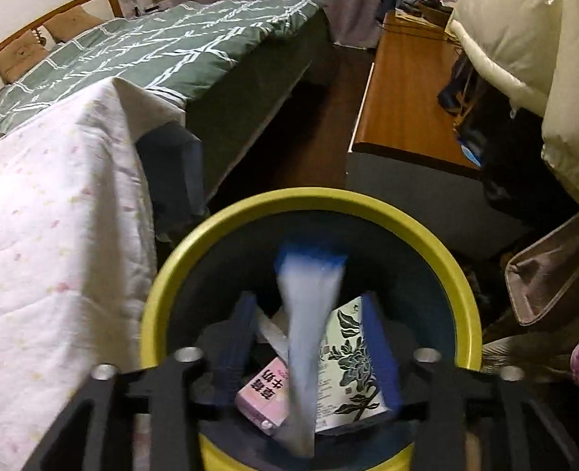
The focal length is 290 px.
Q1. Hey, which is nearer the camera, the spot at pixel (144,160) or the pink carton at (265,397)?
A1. the pink carton at (265,397)

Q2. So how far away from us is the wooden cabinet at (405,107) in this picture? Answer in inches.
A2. approx. 22.0 inches

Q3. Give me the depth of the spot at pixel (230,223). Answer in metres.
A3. approx. 0.234 metres

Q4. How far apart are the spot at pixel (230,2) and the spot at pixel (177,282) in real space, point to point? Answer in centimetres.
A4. approx. 209.4 centimetres

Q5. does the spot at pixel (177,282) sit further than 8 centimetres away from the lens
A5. yes

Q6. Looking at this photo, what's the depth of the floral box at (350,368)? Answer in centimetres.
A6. approx. 22.9 centimetres

